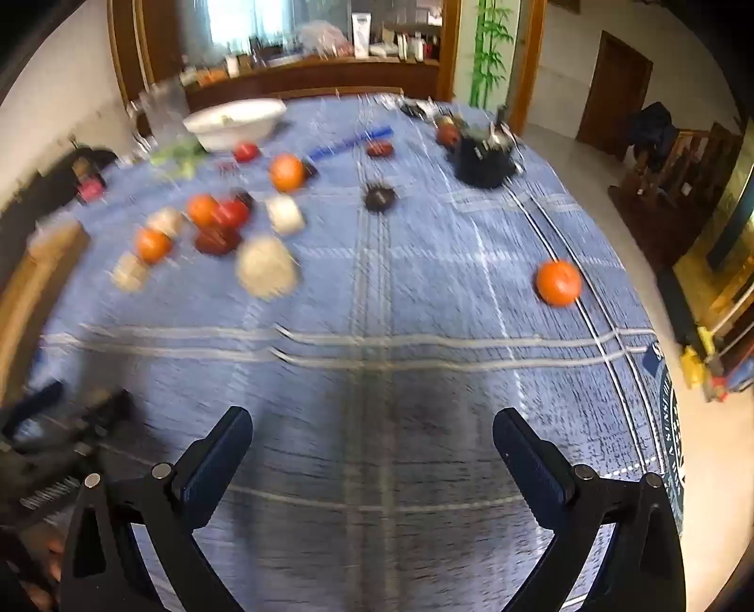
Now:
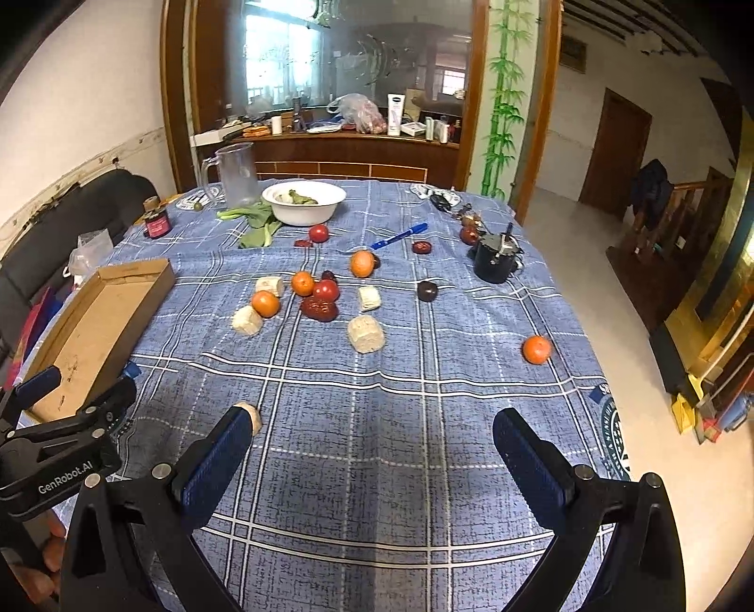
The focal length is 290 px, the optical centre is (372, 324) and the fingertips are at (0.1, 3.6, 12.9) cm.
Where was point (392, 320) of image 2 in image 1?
[320, 243]
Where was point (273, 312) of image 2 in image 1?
[158, 254]
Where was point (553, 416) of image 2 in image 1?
[592, 402]
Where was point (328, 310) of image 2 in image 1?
[225, 240]
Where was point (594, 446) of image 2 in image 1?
[652, 454]
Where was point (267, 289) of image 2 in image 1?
[156, 226]
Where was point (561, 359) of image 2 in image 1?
[597, 300]
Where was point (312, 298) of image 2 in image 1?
[210, 227]
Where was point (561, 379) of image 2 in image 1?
[599, 333]
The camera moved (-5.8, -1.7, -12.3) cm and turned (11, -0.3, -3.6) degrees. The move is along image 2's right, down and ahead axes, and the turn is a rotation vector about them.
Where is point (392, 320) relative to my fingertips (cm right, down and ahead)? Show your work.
Match in image 1: (320, 243)
Lens distortion: small
Without the rotation = (320, 243) rotated by (-11, 0.3, 3.6) degrees = (327, 298)
Parallax in x = 327 - 392 = -65 px
Pixels from centre = 327 - 372 = -45 px
Depth = (focal length · move right - pixels from centre · move ahead) / parallax = (290 · (-5.8) - (-45) · (-12.3)) / (-65) = (-1682 - 553.5) / (-65) = -2235.5 / (-65) = 34.4 cm
Right of the camera = (x - centre x) · depth / focal length = (392 - 372) · 34.4 / 290 = 2.4 cm
Down from the camera = (y - centre y) · depth / focal length = (320 - 324) · 34.4 / 290 = -0.5 cm
From the fingertips = (right, down, depth) - fingertips = (2.4, -0.5, 34.4) - (0.1, 3.6, 12.9) = (2.3, -4.1, 21.5) cm
Between the fingers? no
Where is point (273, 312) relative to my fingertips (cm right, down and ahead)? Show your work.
Match in image 1: (158, 254)
Lens distortion: too large to triangulate
Depth by eye ≈ 31.9 cm
Right of the camera ≈ -11.4 cm
Down from the camera ≈ -1.4 cm
From the fingertips = (right, down, depth) - fingertips = (-11.4, -1.4, 31.9) - (0.1, 3.6, 12.9) = (-11.5, -5.0, 19.0) cm
Between the fingers? no
